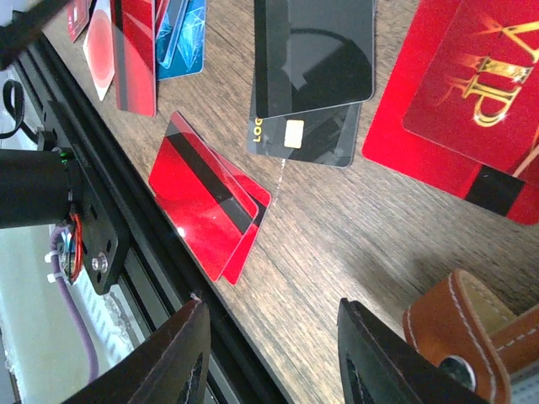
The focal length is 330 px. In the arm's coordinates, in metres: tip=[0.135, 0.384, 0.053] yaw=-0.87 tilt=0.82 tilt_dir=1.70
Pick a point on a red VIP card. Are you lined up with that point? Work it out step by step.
Red VIP card: at (474, 105)
Where the gripper would land if it went straight down: (342, 291)
Error right in the picture ≈ 0.043 m
Error up in the picture ≈ 0.062 m
Picture right, in the arm's axes = (cos(yaw), sin(yaw)) = (cos(-0.87), sin(-0.87)) = (0.645, -0.764)
Picture up, in the arm's axes = (-sin(yaw), cos(yaw)) = (0.764, 0.645)
Move = error right × picture right + error up × picture up = 0.043 × (0.645, -0.764) + 0.062 × (0.764, 0.645) = (0.075, 0.007) m
New position = tip + move = (0.135, 0.384) + (0.075, 0.007) = (0.210, 0.391) m
Length of the move = √(0.075² + 0.007²) = 0.075 m
Lined up (within 0.02 m)? 0.075 ≥ 0.02, so no
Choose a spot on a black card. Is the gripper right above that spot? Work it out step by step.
Black card: at (318, 136)
Where the gripper would land if it went straight down: (342, 291)
Error right in the picture ≈ -0.009 m
Error up in the picture ≈ 0.059 m
Picture right, in the arm's axes = (cos(yaw), sin(yaw)) = (cos(-0.87), sin(-0.87)) = (0.645, -0.764)
Picture up, in the arm's axes = (-sin(yaw), cos(yaw)) = (0.764, 0.645)
Move = error right × picture right + error up × picture up = -0.009 × (0.645, -0.764) + 0.059 × (0.764, 0.645) = (0.039, 0.045) m
New position = tip + move = (0.135, 0.384) + (0.039, 0.045) = (0.174, 0.429) m
Length of the move = √(0.039² + 0.045²) = 0.060 m
Lined up (within 0.02 m)? 0.060 ≥ 0.02, so no
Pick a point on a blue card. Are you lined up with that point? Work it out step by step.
Blue card: at (180, 38)
Where the gripper would land if it went straight down: (342, 291)
Error right in the picture ≈ -0.097 m
Error up in the picture ≈ 0.122 m
Picture right, in the arm's axes = (cos(yaw), sin(yaw)) = (cos(-0.87), sin(-0.87)) = (0.645, -0.764)
Picture up, in the arm's axes = (-sin(yaw), cos(yaw)) = (0.764, 0.645)
Move = error right × picture right + error up × picture up = -0.097 × (0.645, -0.764) + 0.122 × (0.764, 0.645) = (0.031, 0.153) m
New position = tip + move = (0.135, 0.384) + (0.031, 0.153) = (0.166, 0.537) m
Length of the move = √(0.031² + 0.153²) = 0.156 m
Lined up (within 0.02 m)? 0.156 ≥ 0.02, so no
